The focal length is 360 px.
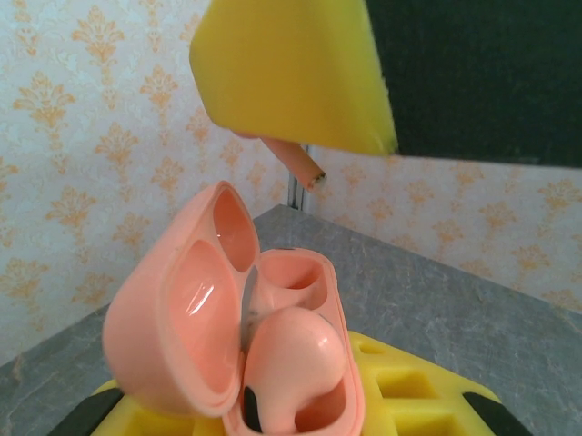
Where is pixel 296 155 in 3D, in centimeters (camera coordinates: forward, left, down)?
(8.2, -0.2, -1.4)

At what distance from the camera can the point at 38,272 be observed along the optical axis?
0.417 m

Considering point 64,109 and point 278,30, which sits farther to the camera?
point 64,109

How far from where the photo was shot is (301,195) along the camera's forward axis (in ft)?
2.764

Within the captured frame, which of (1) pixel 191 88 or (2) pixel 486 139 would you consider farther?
(1) pixel 191 88

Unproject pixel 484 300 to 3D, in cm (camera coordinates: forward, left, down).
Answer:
(57.2, -31.9, 13.1)

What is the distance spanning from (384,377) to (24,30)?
43.1 centimetres

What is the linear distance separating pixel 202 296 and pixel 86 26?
43.0cm

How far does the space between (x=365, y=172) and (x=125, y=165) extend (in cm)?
47.0

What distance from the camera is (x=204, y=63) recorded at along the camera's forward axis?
2.42 inches

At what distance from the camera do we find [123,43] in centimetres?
41.5

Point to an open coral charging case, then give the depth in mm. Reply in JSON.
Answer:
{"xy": [183, 310], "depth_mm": 60}

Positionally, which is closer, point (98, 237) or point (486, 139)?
point (486, 139)

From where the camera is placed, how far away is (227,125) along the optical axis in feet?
0.211

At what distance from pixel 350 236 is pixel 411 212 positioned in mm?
133

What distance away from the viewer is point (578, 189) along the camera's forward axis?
1.811 feet

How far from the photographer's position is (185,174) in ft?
1.848

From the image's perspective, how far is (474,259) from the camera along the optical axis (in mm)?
684
